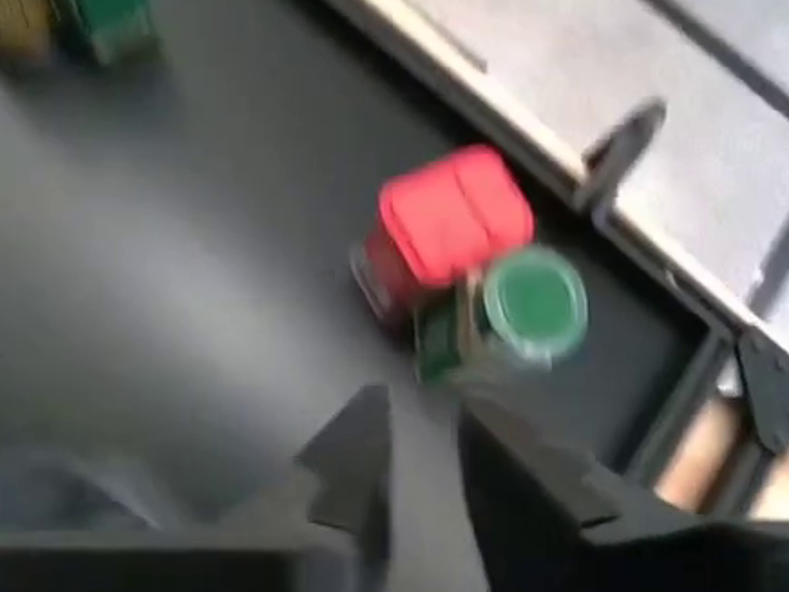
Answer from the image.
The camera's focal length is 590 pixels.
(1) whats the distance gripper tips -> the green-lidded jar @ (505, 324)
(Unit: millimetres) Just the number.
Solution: 134
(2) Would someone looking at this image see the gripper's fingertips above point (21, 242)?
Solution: no
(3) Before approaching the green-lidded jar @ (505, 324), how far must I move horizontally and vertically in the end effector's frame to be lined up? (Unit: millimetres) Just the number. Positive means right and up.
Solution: [42, -32]
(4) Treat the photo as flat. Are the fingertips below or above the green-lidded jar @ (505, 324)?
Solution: below
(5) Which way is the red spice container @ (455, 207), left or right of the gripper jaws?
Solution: right
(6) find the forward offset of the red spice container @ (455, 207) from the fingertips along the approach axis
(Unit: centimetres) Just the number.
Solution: 17.3
